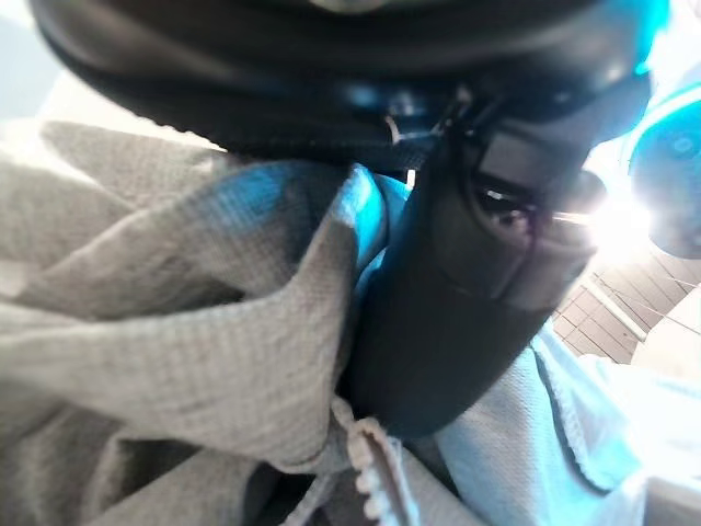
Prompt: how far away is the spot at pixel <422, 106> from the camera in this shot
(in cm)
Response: About 5.3 cm.

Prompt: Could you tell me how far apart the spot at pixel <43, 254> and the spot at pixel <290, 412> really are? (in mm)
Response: approx 60 mm

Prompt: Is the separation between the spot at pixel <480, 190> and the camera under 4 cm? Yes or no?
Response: No

